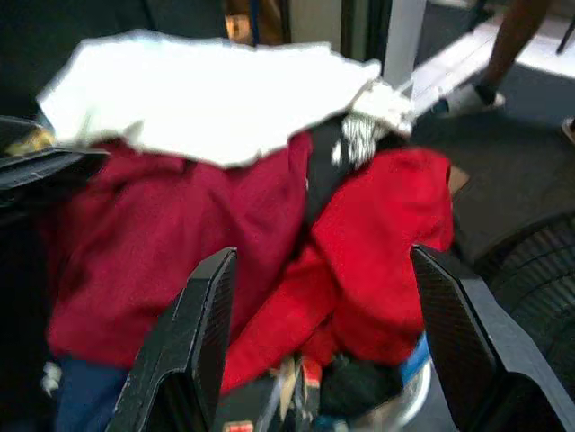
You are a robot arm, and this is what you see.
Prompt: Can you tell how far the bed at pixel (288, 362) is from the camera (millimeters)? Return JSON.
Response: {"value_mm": null}

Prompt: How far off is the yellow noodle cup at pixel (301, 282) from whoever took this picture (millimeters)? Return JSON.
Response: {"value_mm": null}

